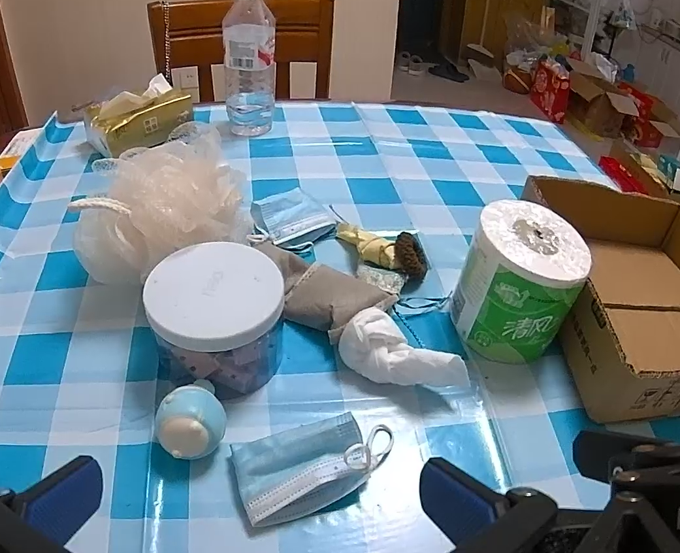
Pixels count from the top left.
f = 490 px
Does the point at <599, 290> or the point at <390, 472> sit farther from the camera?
point at <599, 290>

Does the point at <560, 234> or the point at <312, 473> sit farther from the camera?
point at <560, 234>

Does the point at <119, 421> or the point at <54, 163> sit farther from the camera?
point at <54, 163>

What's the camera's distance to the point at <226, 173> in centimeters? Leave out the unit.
39.7

